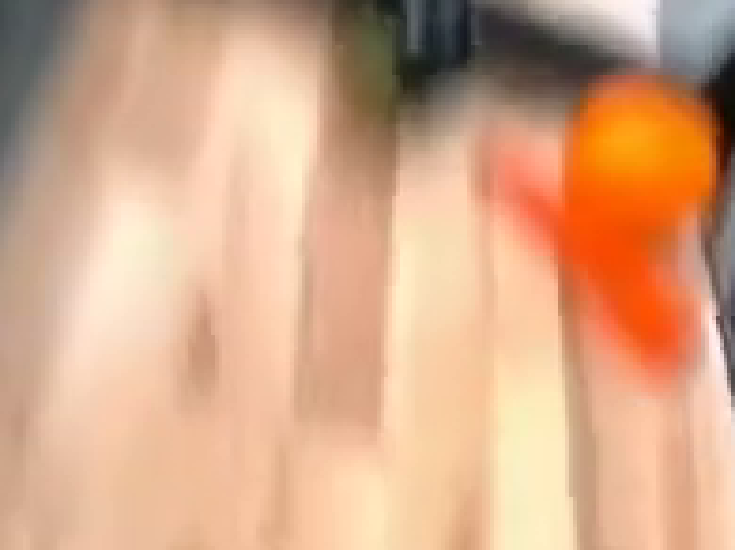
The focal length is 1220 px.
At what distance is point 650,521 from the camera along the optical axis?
53.2cm

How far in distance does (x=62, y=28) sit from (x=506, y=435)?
280mm

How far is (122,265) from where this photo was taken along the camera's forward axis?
493 millimetres

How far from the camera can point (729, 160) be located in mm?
722

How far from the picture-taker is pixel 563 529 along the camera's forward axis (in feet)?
1.660

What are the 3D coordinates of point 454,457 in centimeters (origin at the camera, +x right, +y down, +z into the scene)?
(3.4, 7.5, 50.5)

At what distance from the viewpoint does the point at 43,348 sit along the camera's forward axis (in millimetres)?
445

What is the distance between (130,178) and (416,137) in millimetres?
176

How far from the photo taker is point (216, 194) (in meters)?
0.549

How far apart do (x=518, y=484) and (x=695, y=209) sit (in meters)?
0.202

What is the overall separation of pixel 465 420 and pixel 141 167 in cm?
17.8

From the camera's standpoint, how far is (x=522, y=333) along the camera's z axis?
1.899 ft

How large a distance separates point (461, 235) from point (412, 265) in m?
0.043

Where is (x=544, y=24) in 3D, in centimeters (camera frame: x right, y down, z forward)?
(9.8, -14.3, 74.7)

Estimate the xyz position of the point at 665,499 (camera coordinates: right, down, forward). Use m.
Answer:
(0.126, 0.098, 0.546)

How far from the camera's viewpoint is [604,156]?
63.7cm

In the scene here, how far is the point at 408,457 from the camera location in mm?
494
